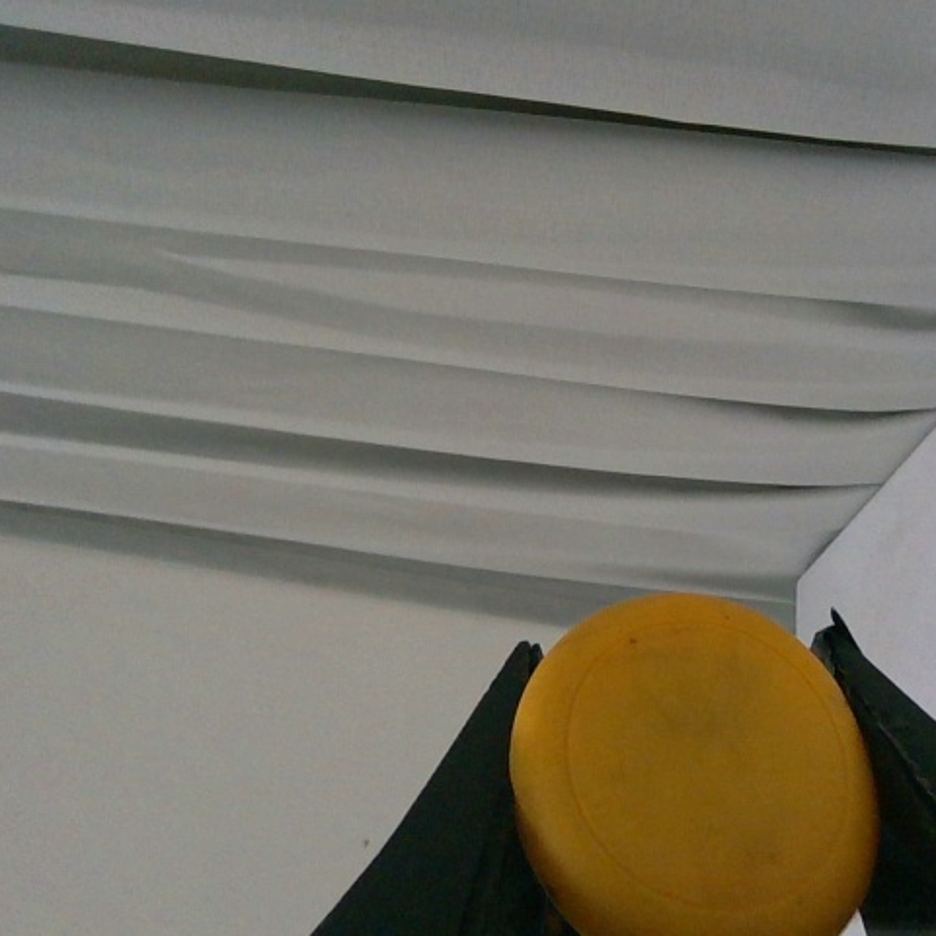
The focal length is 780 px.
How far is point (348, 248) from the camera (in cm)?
40.6
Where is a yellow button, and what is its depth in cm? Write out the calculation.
Location: (689, 765)
Opposite edges: (511, 765), (868, 765)
Apparent span = 868 - 511 = 357 px
True span ≈ 3.4 cm
Distance = focal length * true span / apparent span = 780 * 3.4 / 357 = 7.4 cm
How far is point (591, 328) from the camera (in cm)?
47.8
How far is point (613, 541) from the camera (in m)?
0.79
